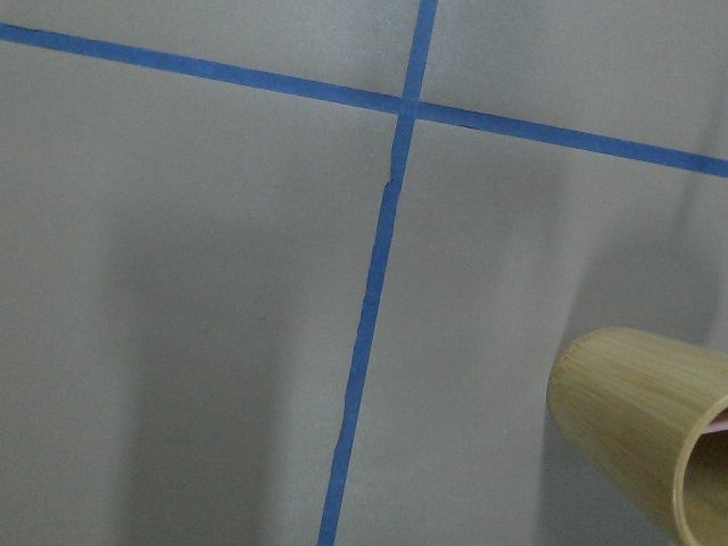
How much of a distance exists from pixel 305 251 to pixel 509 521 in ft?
0.68

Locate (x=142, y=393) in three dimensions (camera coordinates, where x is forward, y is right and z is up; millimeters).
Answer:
(313, -133, -73)

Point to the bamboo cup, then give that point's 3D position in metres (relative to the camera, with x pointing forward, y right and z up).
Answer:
(642, 427), at (0.216, 0.114, -0.064)

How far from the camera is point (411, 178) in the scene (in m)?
0.31

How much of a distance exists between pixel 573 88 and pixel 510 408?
19.3 centimetres

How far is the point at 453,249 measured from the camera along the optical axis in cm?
31.1

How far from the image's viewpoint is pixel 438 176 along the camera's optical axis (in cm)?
30.9

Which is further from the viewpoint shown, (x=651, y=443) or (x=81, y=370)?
(x=81, y=370)

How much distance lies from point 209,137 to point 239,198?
0.04m

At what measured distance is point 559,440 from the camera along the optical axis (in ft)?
1.04

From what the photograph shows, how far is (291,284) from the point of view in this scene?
0.31m

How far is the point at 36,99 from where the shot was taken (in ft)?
0.99

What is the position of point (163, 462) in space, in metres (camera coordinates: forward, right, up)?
(0.316, -0.121, -0.115)

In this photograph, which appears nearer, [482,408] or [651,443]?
[651,443]

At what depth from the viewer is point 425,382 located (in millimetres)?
315

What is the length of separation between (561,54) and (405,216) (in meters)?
0.13

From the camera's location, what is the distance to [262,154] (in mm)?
306
